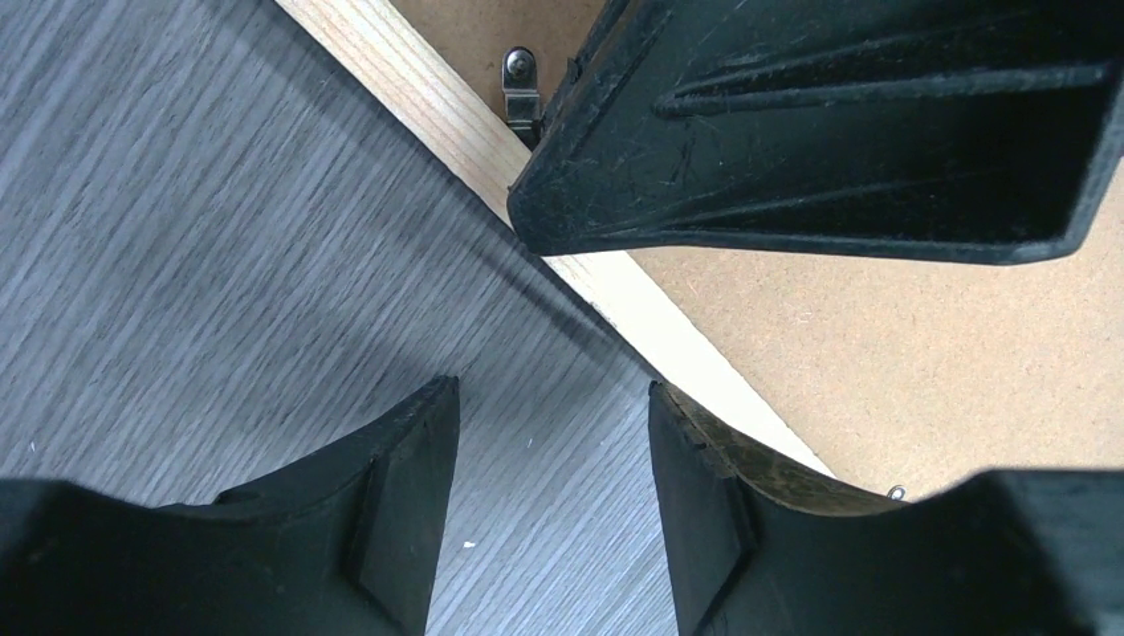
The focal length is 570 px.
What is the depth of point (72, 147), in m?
0.112
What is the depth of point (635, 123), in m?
0.083
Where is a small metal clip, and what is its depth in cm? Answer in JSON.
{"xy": [521, 72], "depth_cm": 12.1}
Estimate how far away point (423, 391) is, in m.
0.132
